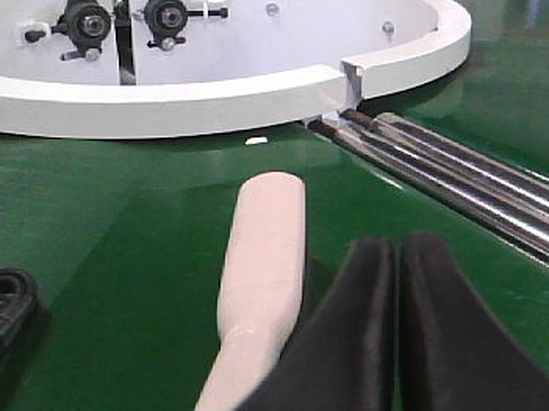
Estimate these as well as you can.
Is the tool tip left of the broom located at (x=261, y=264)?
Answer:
No
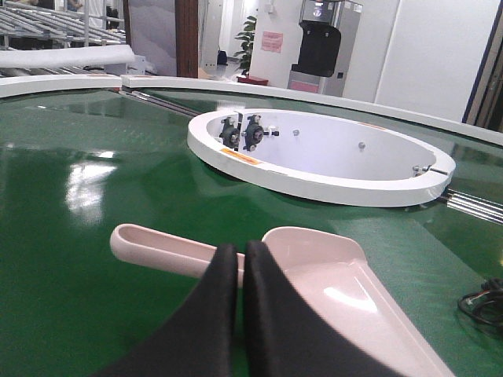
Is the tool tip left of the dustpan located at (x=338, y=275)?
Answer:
Yes
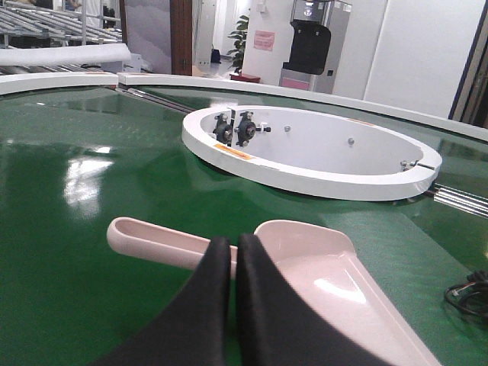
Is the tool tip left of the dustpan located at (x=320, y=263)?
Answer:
Yes
